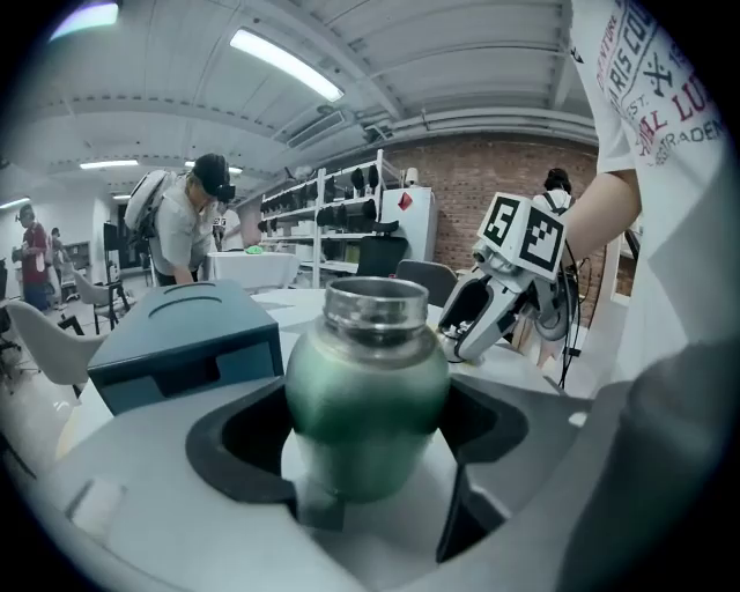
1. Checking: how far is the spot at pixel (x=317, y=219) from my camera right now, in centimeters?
235.4 centimeters, roughly.
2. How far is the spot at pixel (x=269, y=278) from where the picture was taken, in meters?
Its depth is about 1.207 meters.
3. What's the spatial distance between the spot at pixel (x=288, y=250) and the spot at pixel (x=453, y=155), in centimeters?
Best guess: 300.2 centimeters.
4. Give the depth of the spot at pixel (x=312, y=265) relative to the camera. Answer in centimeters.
The spot at pixel (x=312, y=265) sits about 260.8 centimeters away.
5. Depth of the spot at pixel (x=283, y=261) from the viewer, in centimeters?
127.3 centimeters, roughly.
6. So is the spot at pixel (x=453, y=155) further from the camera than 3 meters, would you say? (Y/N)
N
